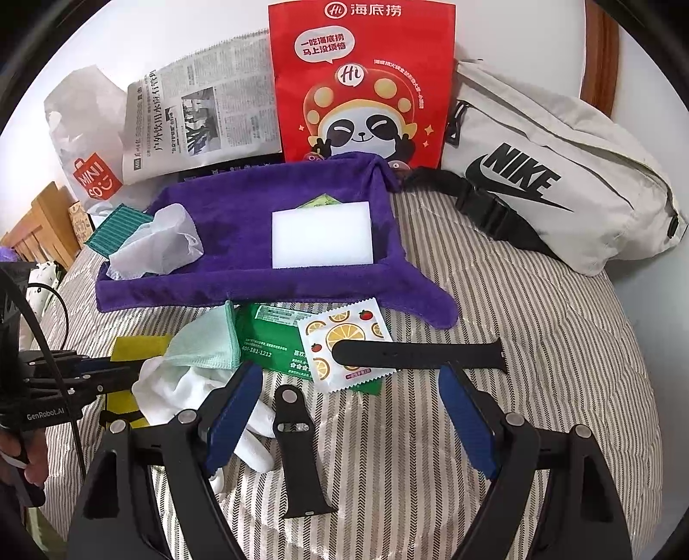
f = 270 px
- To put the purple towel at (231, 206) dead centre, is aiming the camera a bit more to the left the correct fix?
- yes
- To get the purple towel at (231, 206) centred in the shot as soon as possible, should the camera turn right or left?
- left
